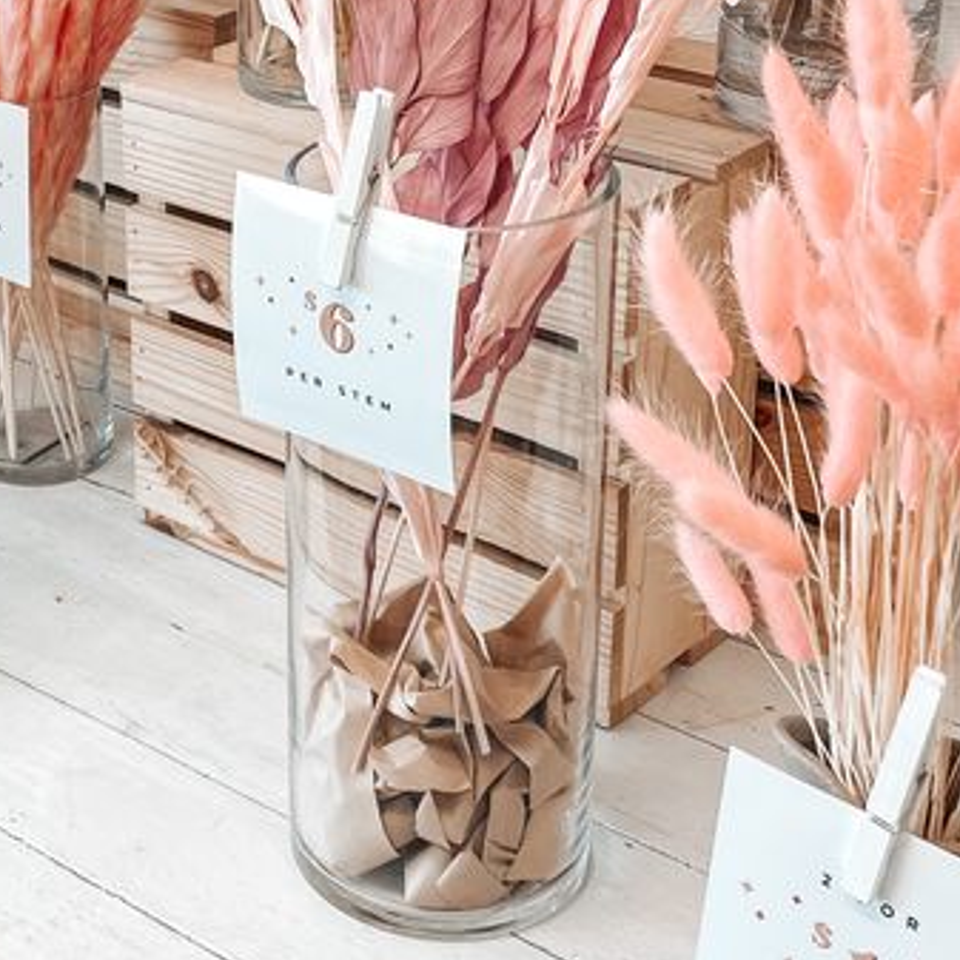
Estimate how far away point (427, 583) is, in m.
0.94
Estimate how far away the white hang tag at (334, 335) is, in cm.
86.8
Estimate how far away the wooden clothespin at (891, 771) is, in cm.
68.6
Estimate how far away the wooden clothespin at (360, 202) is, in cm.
84.3
